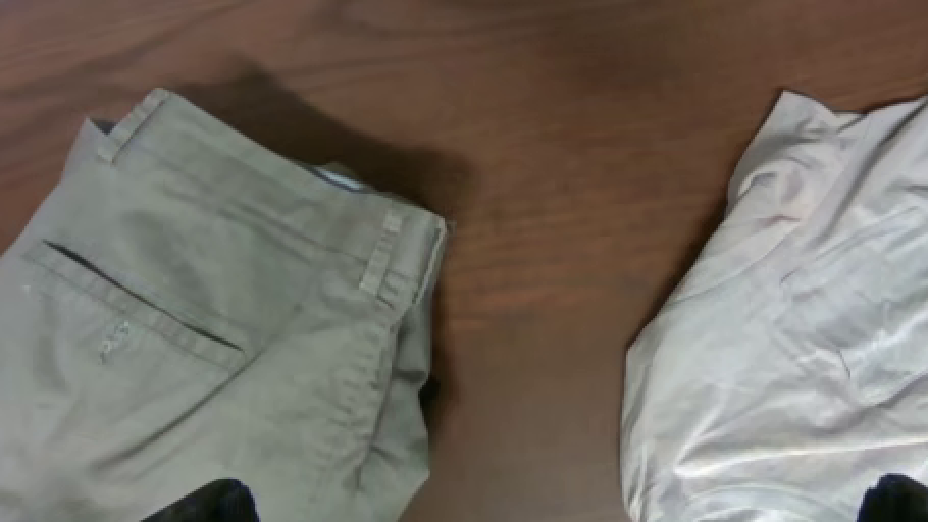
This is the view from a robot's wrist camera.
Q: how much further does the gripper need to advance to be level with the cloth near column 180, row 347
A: ~216 mm
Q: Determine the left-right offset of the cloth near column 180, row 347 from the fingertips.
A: 194 mm left
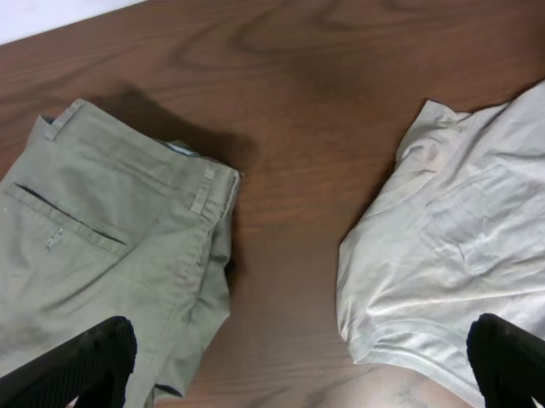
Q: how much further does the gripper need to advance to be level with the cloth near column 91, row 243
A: ~216 mm
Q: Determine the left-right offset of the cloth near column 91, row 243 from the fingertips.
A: 194 mm left
